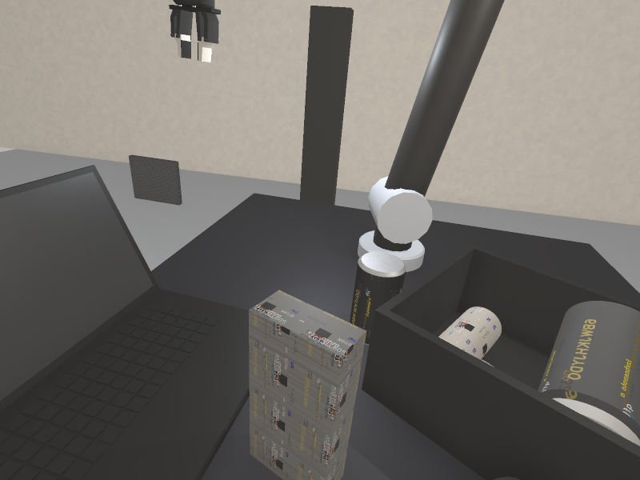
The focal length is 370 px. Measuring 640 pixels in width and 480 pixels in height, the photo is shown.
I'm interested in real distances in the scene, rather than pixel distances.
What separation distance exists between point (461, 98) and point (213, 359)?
0.559m

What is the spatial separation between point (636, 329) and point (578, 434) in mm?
136

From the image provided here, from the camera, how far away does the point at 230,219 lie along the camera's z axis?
0.901 meters

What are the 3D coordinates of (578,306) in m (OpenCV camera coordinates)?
(0.281, 0.072, 0.402)

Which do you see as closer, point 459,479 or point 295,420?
point 295,420

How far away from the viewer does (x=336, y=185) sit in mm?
2881

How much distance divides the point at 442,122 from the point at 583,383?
0.445 metres

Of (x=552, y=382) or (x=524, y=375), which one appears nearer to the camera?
(x=552, y=382)

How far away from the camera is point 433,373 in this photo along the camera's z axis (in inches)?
14.75

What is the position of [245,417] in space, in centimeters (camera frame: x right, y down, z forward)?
(-8.3, 19.6, 40.9)

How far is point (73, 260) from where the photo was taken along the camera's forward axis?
1.573ft

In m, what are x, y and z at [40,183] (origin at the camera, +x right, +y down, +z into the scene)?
(-0.349, -0.070, 0.462)

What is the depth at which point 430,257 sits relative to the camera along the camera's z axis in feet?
2.623

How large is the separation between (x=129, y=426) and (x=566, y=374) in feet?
1.405

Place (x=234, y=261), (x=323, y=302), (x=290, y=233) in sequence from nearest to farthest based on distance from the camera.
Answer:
(x=323, y=302)
(x=234, y=261)
(x=290, y=233)

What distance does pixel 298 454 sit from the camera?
0.322 metres

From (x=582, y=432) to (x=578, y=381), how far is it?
0.173 feet

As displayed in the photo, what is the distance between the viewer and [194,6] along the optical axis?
55.9 centimetres

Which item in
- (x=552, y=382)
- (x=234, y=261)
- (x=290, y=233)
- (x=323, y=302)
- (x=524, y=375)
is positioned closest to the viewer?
(x=552, y=382)

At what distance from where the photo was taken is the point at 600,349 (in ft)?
1.133

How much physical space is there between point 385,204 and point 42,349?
21.13 inches

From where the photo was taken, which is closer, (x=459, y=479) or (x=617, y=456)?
(x=617, y=456)

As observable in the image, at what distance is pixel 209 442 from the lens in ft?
1.205
